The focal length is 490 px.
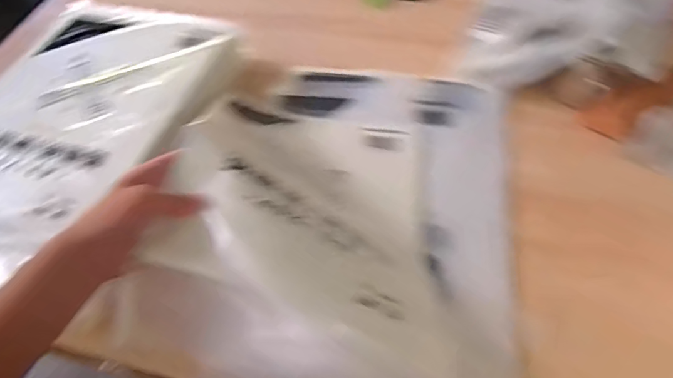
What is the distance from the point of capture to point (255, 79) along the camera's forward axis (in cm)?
78.5

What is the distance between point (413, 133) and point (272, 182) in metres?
0.306

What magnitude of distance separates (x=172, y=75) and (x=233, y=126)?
15.1cm

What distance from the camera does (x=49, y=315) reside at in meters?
0.381

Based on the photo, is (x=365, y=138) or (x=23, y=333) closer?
(x=23, y=333)

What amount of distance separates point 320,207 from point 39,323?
0.891ft

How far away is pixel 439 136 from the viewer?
2.349 ft

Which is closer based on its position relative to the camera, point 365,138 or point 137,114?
point 137,114

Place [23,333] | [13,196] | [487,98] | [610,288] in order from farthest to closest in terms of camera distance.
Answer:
1. [487,98]
2. [610,288]
3. [13,196]
4. [23,333]

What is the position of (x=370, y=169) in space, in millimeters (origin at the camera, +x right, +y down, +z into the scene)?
(43, -26, 667)

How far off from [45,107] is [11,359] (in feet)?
1.203

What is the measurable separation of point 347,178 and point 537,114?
29.5cm

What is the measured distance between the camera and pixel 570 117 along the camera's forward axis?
0.724 metres

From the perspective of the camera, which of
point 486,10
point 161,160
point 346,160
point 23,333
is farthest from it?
point 486,10

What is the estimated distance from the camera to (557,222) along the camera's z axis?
663 mm

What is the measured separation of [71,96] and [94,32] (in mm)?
148

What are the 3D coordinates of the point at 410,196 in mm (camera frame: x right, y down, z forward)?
(92, 8, 643)

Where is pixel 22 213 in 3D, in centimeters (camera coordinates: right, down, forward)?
(-35.2, 2.8, 51.1)

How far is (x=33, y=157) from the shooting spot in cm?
55.3

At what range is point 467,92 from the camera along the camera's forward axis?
760mm

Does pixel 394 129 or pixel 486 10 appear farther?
pixel 486 10

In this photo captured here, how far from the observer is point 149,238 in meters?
0.413

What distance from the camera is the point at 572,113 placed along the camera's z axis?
0.724 metres
